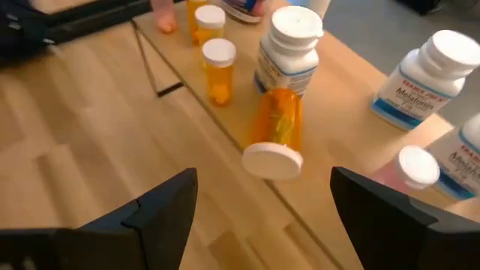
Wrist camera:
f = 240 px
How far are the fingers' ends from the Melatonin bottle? 16.7 cm
